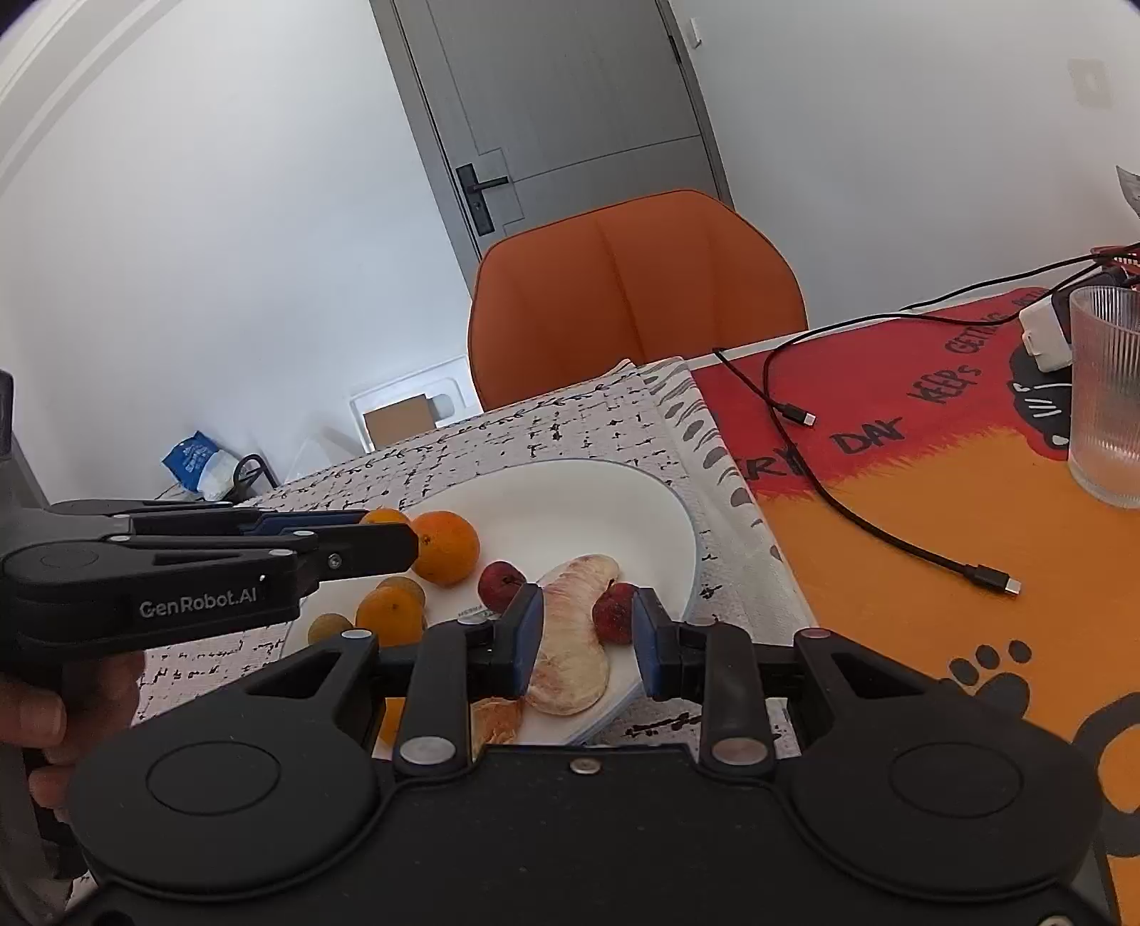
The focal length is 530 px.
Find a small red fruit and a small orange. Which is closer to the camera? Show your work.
Small red fruit: pixel (615, 605), depth ≈ 20.9 cm
Small orange: pixel (449, 541), depth ≈ 27.4 cm
Compare the depths: 20.9 < 27.4
Closer: small red fruit
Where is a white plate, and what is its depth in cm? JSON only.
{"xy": [536, 516], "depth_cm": 29.6}
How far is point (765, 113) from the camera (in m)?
1.03
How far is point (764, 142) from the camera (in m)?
1.11
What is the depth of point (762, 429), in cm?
35.2
